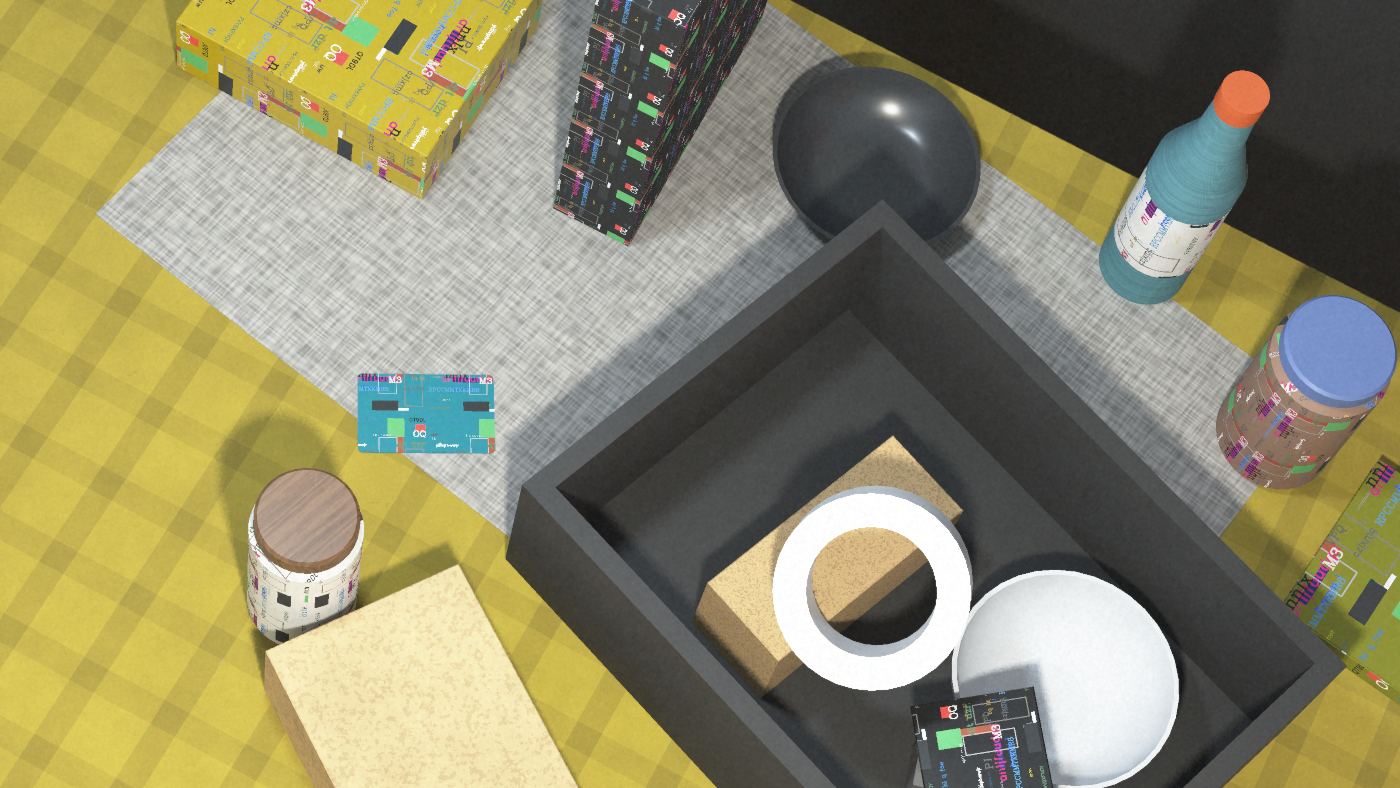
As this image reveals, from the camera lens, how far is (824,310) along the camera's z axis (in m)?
1.968

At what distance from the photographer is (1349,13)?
7.466 ft

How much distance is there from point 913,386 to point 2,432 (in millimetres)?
576

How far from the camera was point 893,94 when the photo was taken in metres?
2.068

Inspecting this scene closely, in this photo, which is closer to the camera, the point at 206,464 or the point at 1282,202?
the point at 206,464

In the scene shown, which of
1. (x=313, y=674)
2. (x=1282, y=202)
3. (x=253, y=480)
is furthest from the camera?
(x=1282, y=202)

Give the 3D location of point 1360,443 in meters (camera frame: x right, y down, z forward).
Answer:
(0.434, 0.033, 2.031)

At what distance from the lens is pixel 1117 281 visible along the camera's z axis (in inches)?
80.32

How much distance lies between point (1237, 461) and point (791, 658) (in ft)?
1.120

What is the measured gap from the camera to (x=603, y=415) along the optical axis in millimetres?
1962

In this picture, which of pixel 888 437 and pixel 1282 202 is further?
pixel 1282 202

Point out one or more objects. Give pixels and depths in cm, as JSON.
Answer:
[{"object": "bottle", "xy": [1183, 195], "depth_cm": 192.2}, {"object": "bowl", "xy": [876, 152], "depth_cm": 206.5}]

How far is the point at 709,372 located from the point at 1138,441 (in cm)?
31.5

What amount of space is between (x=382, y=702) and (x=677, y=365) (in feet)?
0.874

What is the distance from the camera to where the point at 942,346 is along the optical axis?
1.945 m

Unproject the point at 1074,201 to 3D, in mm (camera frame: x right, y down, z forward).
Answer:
(252, -129, 2076)

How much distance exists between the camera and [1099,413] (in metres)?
2.012

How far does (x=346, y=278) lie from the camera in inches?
77.82
